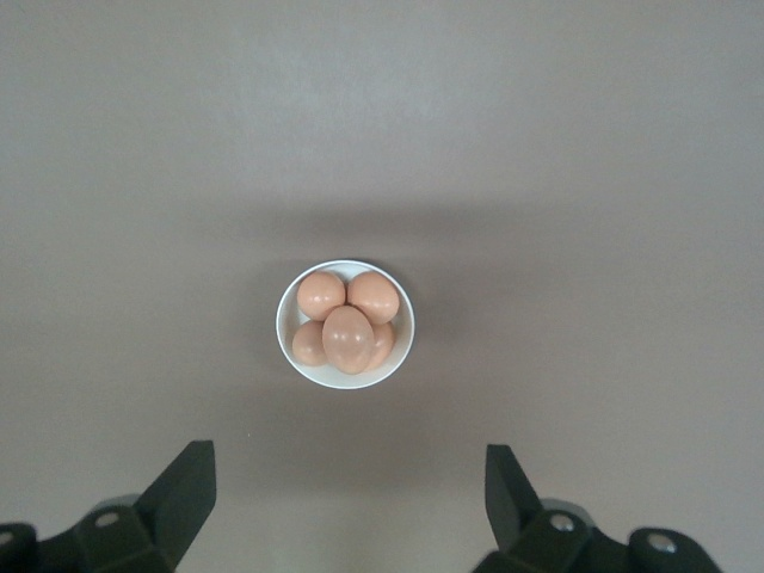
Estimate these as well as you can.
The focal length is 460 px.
delta to the round white bowl at (287, 321) (gripper frame) ... Left 7.4cm, up 0.2cm, forward 24.8cm
